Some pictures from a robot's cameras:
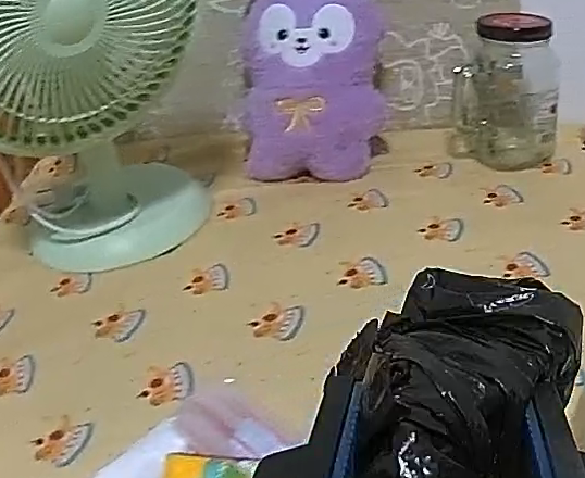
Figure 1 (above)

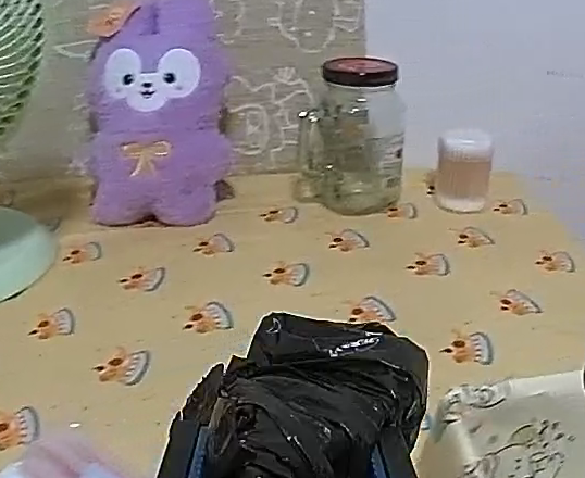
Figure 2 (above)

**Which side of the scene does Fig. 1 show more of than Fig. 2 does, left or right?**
left

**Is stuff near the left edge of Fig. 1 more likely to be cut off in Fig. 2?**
yes

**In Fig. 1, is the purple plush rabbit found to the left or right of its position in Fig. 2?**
right

